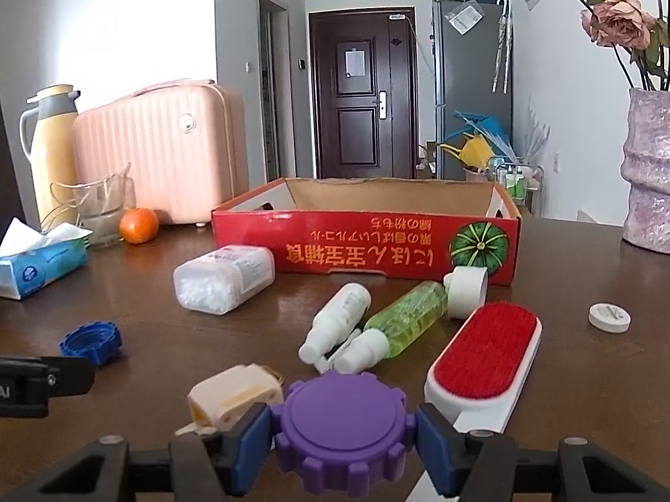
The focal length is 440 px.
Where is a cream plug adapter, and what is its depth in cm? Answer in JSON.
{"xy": [235, 397], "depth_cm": 20.8}
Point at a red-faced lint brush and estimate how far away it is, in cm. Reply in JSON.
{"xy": [483, 362], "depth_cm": 24.8}
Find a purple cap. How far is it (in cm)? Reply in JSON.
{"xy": [341, 435], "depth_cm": 12.8}
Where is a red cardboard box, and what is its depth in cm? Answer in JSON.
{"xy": [366, 246], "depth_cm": 43.0}
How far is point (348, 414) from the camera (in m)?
0.135
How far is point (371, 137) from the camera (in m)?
4.548
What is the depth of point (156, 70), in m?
2.514
